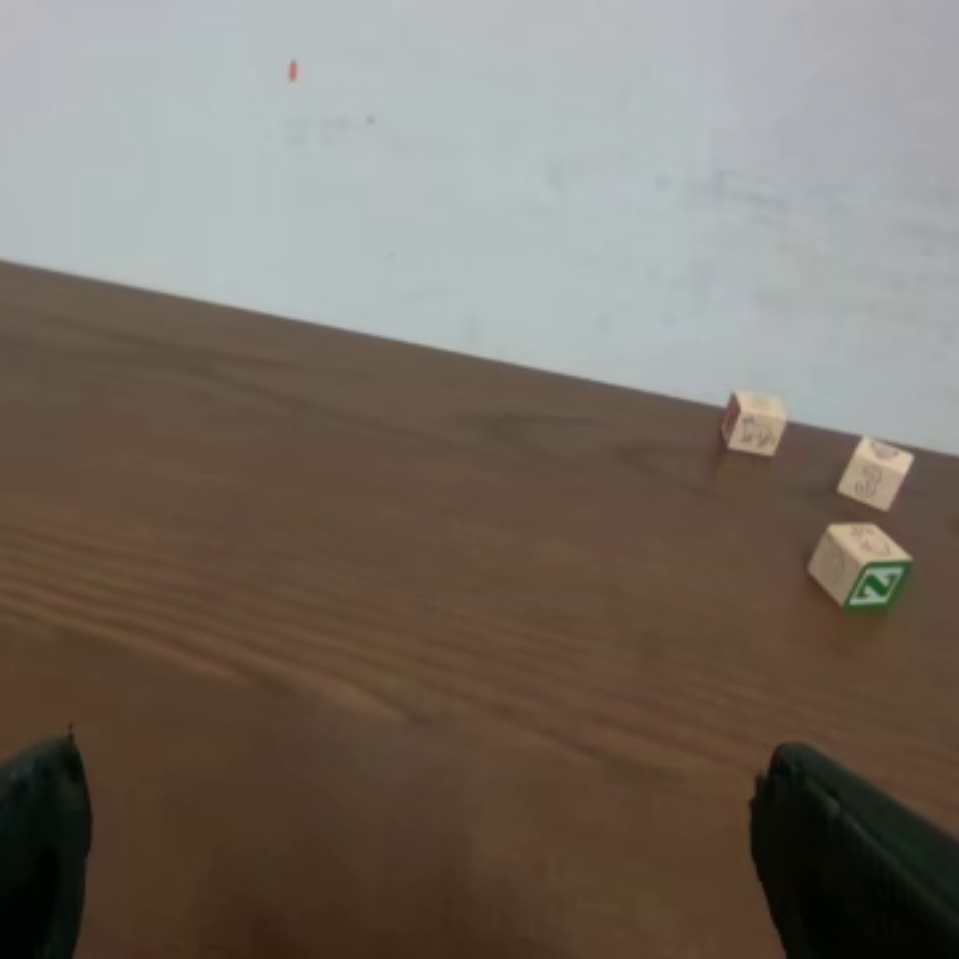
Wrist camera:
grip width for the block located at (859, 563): 0.044m
